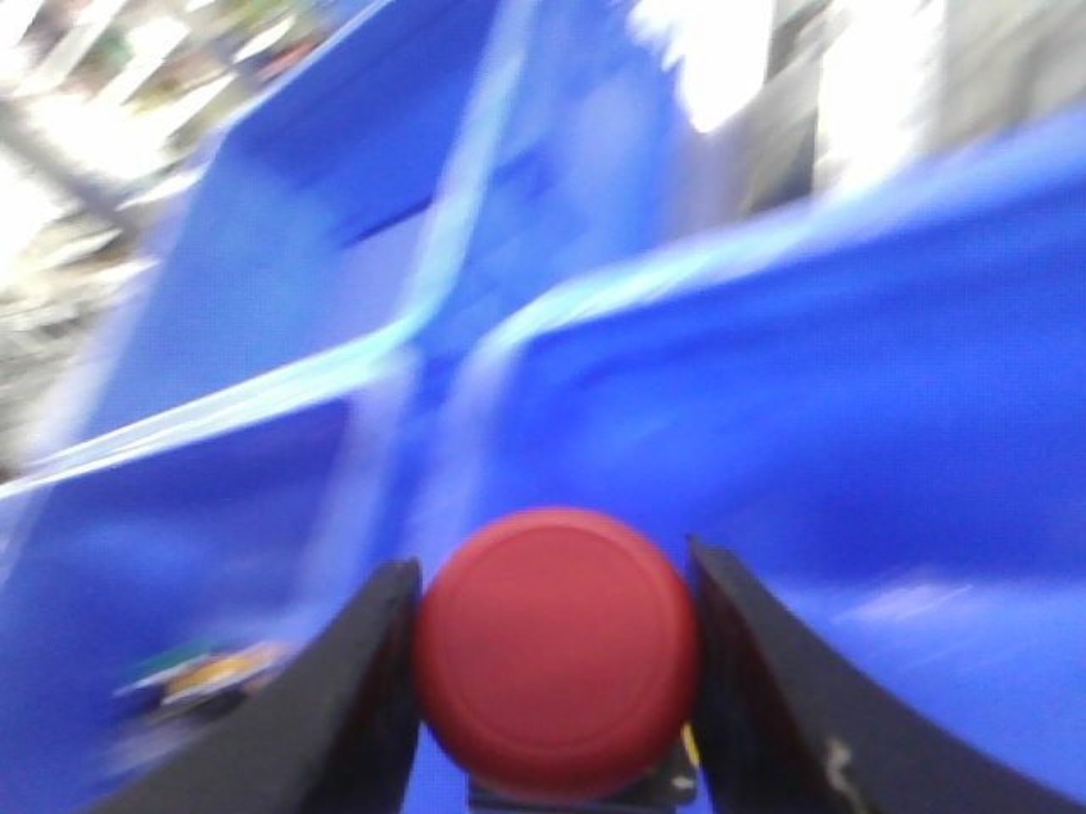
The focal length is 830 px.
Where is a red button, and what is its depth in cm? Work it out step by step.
Position in the image: (555, 635)
Edges: (414, 656), (698, 656)
Span in pixels = 698 - 414 = 284 px
True span ~ 3.4 cm
Distance from the camera = focal length * true span / span in pixels = 830 * 3.4 / 284 = 9.9 cm
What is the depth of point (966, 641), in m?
0.310
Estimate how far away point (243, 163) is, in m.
0.731
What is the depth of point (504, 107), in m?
0.417
